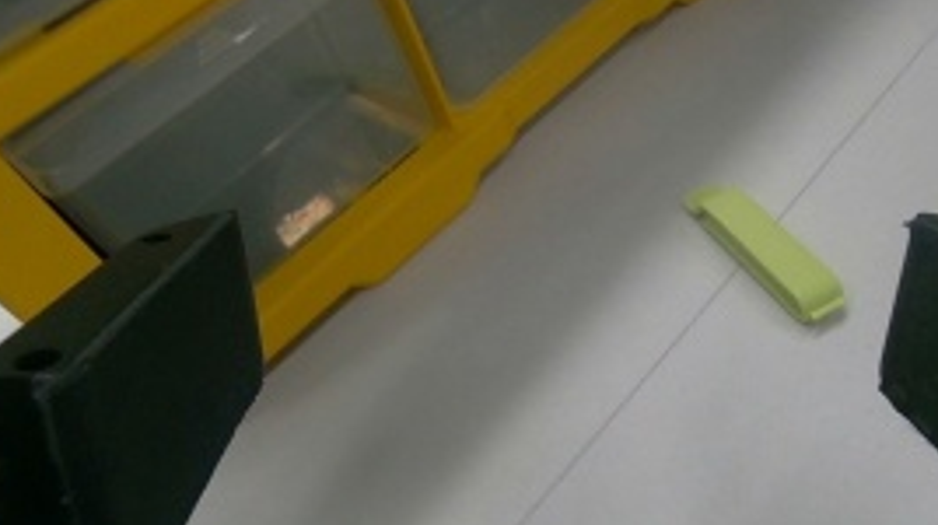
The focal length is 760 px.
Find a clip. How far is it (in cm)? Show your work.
Location: (771, 250)
Edges: (748, 272), (787, 232)
Span in pixels = sqrt((787 - 748)**2 + (272 - 232)**2) = 56 px
Real span ~ 1.6 cm
Depth = focal length * real span / span in pixels = 760 * 1.6 / 56 = 21.7 cm
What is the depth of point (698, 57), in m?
0.308
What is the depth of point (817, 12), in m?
0.306
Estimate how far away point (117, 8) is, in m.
0.188
